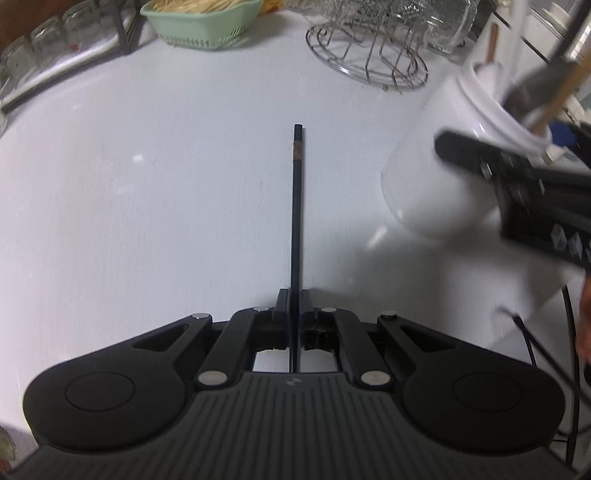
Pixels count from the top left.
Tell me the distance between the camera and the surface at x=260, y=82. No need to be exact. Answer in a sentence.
The distance from the camera to the surface at x=260, y=82 is 25 cm.
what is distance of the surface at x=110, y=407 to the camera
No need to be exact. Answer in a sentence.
Relative to the camera, the surface at x=110, y=407 sits at a depth of 4 cm.
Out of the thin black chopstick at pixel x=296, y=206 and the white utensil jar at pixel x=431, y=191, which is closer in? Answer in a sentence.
Depth-wise, of the thin black chopstick at pixel x=296, y=206 and the white utensil jar at pixel x=431, y=191, the nearer is the white utensil jar.
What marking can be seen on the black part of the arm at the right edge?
It has light diamond-shaped markings on it.
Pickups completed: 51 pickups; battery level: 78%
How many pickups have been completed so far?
51 pickups have been completed.
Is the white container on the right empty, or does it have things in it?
It has several utensils standing in it.
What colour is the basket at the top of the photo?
The basket is pale green.
